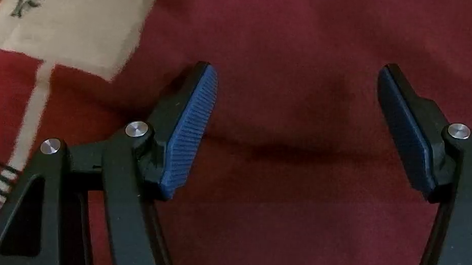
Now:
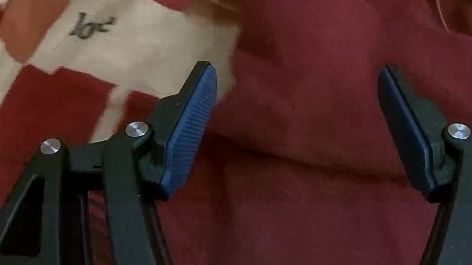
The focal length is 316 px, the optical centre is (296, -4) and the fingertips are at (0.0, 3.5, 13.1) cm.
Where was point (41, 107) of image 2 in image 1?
out of view
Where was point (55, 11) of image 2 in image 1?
out of view
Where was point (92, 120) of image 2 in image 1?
[24, 102]
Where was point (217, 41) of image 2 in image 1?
[147, 2]
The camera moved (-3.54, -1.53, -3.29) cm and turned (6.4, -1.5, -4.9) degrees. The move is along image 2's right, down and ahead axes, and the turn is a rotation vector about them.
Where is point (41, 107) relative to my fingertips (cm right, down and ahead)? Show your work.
Match in image 1: out of view, so can't triangulate
Depth by eye ≈ 15.2 cm
Right of the camera ≈ -17.3 cm
Down from the camera ≈ 7.5 cm
Offset = (right, down, depth) − fingertips = (-17.3, 7.5, 15.2) − (0.0, 3.5, 13.1) = (-17.3, 4.0, 2.1) cm
If I closed now, would that point be between the fingertips? no
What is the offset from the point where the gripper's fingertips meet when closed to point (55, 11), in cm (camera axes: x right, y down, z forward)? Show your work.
Match in image 1: out of view, so can't triangulate
Depth by eye ≈ 21.8 cm
Right of the camera ≈ -21.1 cm
Down from the camera ≈ 1.4 cm
Offset = (right, down, depth) − fingertips = (-21.1, 1.4, 21.8) − (0.0, 3.5, 13.1) = (-21.1, -2.1, 8.7) cm
If I closed now, would that point be between the fingertips? no
